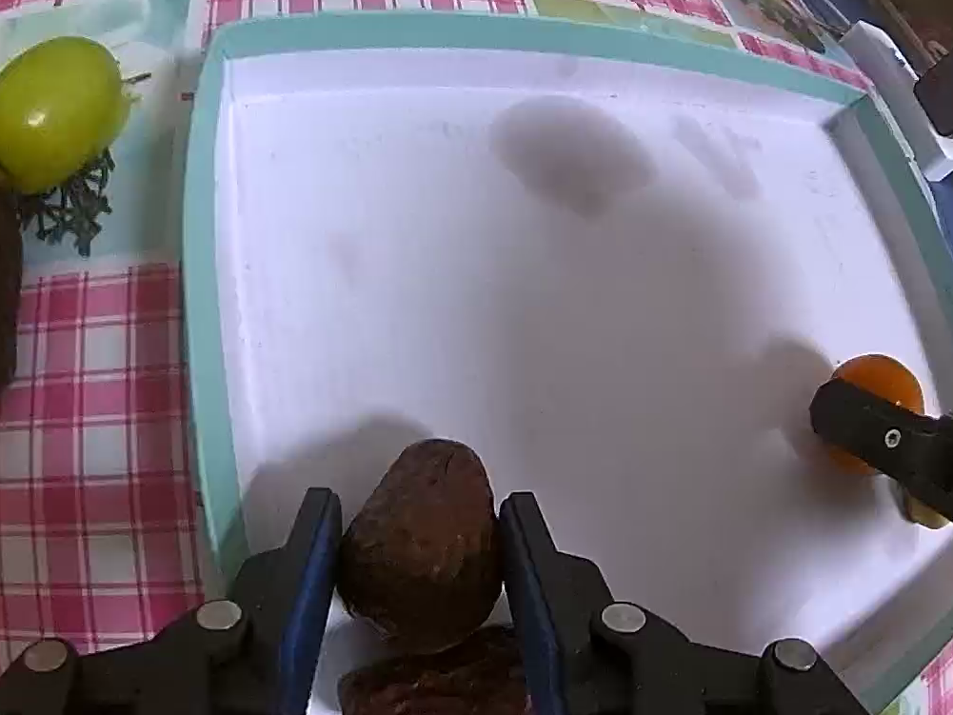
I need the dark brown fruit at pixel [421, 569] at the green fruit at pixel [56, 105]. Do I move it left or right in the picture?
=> Left
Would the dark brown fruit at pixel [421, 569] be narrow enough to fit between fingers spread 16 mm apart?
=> No
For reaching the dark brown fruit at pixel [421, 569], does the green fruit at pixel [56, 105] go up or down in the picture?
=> Down
